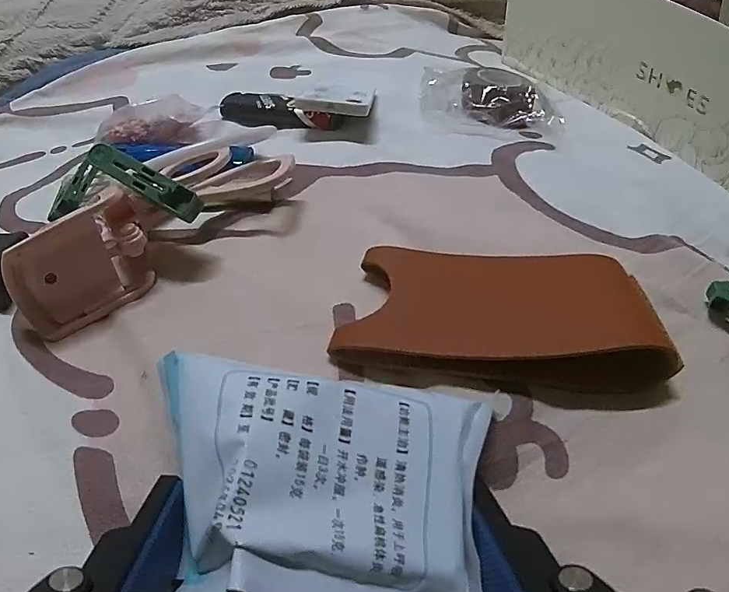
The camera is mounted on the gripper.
whats closer to the camera point (x=577, y=40) or point (x=102, y=117)
Point (x=102, y=117)
Estimate the distance from the camera to point (x=449, y=128).
267mm
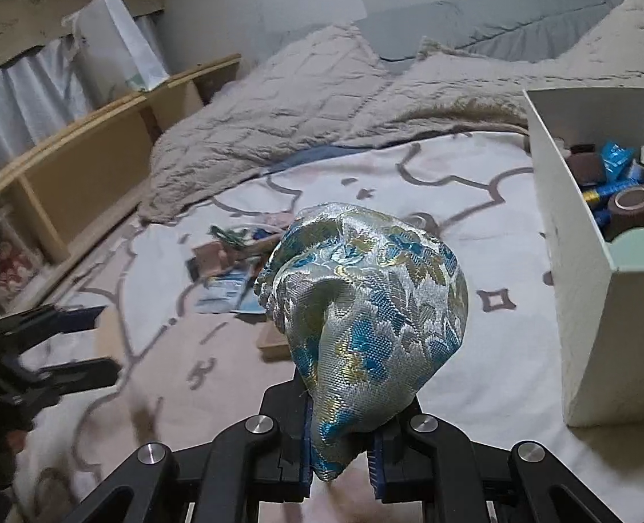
whats closer to the camera point (x=504, y=154) or point (x=237, y=151)
Point (x=504, y=154)
Estimate the distance from the camera to point (x=234, y=134).
737mm
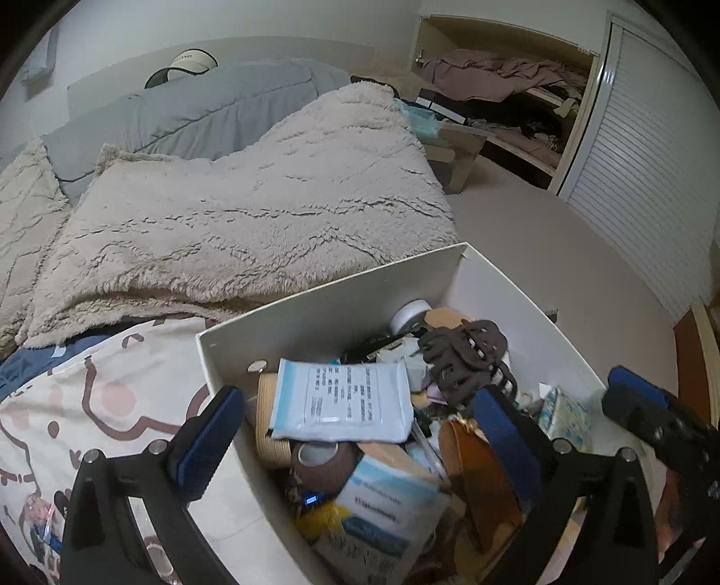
whats closer to the camera point (x=543, y=484) or point (x=370, y=482)
Point (x=543, y=484)
Estimate the distance from the camera to point (x=196, y=264).
251mm
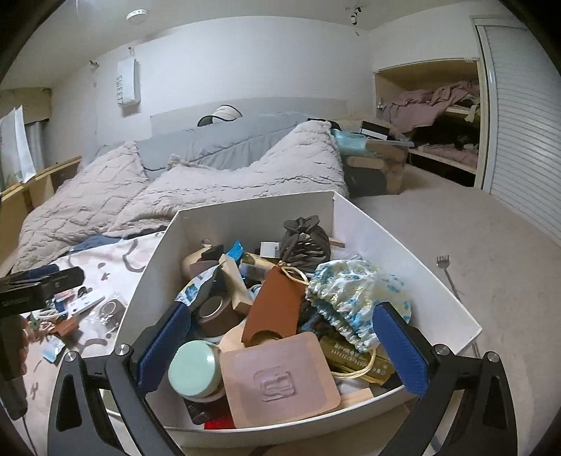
whats closer to the camera point (x=191, y=232) or point (x=199, y=150)
Point (x=191, y=232)
Estimate the distance from the camera to point (x=133, y=322).
139mm
